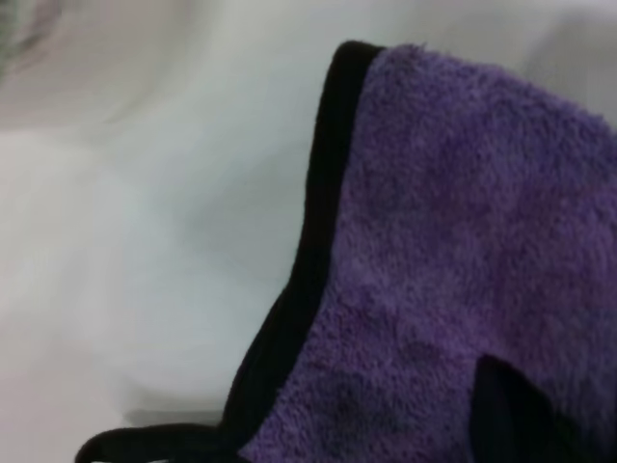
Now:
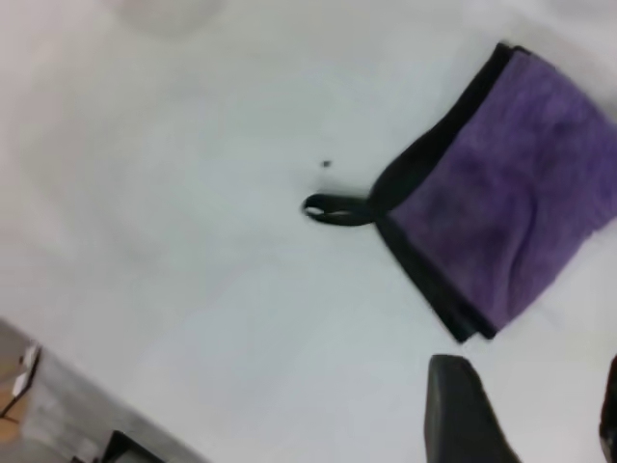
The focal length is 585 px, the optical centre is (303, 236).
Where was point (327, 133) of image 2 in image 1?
out of view
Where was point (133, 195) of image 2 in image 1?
out of view
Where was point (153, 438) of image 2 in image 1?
out of view
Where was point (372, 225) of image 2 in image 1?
out of view
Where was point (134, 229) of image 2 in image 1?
out of view
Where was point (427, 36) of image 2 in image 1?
out of view
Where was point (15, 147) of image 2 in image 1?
out of view
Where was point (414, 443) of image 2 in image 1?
out of view
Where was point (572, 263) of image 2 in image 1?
out of view
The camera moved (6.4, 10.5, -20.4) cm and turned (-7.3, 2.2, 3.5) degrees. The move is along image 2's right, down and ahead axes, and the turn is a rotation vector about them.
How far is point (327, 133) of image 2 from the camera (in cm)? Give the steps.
Match in image 1: out of view, so can't triangulate
Depth by eye ≈ 32.4 cm
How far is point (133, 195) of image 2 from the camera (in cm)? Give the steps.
Match in image 1: out of view, so can't triangulate
Depth by eye ≈ 38.0 cm
